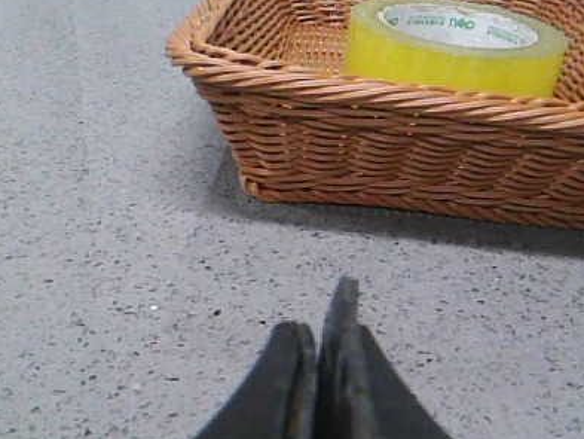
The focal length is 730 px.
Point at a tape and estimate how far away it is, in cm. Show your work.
Location: (456, 49)
Edges: (347, 30), (563, 58)
Span in the image = √((563 − 347)² + (58 − 30)²) = 218 px
Actual span ≈ 10.4 cm
Distance from the camera = focal length × actual span / span in the image = 730 × 10.4 / 218 = 34.8 cm
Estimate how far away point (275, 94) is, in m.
0.263
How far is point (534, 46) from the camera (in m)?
0.351
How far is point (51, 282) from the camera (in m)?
0.251
